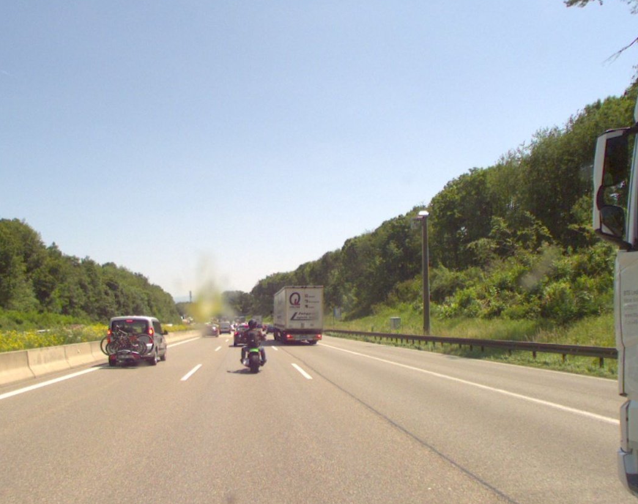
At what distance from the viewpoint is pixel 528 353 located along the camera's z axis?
23568mm

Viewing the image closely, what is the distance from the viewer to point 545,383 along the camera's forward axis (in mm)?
14844

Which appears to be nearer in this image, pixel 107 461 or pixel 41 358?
pixel 107 461

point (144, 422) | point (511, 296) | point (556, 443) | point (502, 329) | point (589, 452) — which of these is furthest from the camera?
point (511, 296)

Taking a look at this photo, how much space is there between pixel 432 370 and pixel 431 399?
729cm

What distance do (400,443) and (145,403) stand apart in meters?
5.55

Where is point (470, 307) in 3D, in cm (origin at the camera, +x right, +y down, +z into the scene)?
(954, 377, 4027)

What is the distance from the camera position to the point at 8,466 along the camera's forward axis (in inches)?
226

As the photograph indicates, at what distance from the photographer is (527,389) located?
13417 millimetres

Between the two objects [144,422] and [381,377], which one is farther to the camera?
[381,377]

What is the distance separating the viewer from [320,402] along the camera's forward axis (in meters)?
11.1

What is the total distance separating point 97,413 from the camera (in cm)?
952

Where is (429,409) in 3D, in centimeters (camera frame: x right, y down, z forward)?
(180, 267, 1021)

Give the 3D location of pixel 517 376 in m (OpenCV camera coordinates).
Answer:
(5.21, 3.39, 16.66)

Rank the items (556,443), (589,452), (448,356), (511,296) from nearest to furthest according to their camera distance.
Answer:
1. (589,452)
2. (556,443)
3. (448,356)
4. (511,296)

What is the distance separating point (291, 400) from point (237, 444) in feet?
13.9

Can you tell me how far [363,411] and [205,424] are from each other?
2767mm

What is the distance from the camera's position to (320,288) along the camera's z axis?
131 feet

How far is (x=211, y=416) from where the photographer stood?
9.43 metres

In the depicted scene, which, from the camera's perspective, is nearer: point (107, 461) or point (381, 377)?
point (107, 461)

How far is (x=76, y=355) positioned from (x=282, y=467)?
1681cm

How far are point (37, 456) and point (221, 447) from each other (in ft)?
7.06

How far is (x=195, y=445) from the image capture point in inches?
279
